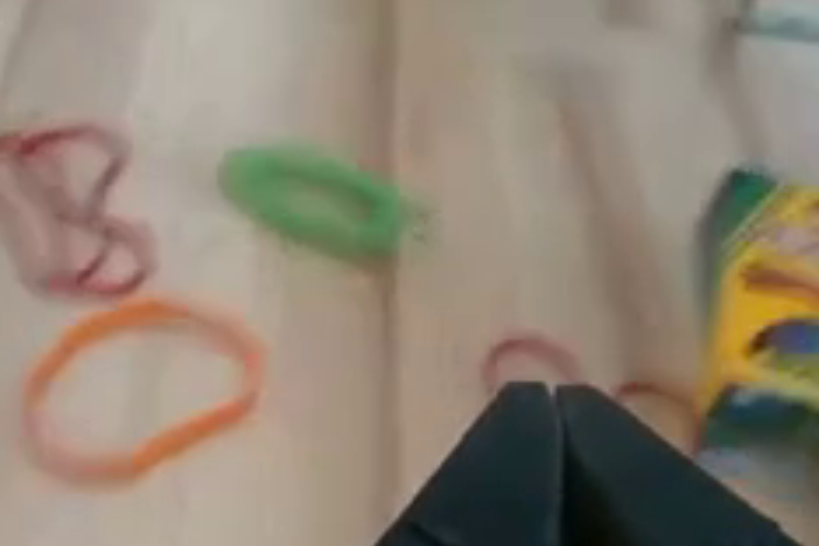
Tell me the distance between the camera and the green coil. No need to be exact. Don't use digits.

Thirty-seven centimetres.

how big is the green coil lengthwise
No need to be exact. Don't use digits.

Seven centimetres.

